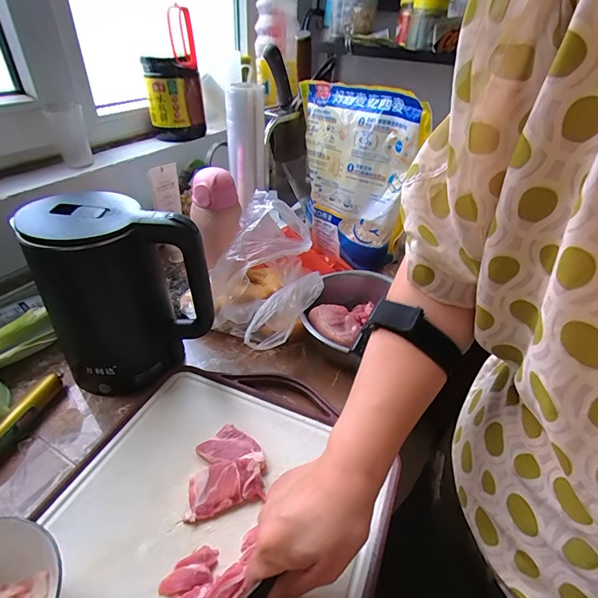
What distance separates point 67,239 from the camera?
35.4 cm

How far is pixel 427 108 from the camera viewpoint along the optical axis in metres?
0.50

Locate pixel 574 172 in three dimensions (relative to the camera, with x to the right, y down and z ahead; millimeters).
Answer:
(138, -63, 189)

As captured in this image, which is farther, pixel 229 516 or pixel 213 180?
pixel 213 180

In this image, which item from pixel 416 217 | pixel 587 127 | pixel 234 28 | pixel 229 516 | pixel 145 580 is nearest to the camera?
pixel 587 127

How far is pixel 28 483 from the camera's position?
38.4 cm

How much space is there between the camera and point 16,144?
577 millimetres

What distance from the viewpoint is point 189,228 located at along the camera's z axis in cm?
40.7

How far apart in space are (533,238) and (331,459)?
0.20 m

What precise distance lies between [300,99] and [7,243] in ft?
1.75

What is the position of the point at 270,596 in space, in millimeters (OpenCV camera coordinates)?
(-20, 213, 270)

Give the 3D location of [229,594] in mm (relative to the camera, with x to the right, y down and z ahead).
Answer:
(-55, 233, 299)

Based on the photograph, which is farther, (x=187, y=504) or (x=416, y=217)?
(x=187, y=504)

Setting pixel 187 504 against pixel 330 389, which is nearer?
pixel 187 504

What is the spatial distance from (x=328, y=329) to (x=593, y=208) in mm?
367

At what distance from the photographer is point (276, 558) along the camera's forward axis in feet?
0.83

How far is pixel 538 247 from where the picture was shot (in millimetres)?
217

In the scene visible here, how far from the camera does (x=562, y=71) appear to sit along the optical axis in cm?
17.3

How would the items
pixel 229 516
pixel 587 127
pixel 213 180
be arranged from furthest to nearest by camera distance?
pixel 213 180, pixel 229 516, pixel 587 127

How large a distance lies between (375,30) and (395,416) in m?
0.92

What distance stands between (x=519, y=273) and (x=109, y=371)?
1.413 feet

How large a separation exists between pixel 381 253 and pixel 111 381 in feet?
1.48

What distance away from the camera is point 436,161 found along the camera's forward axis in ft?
0.97
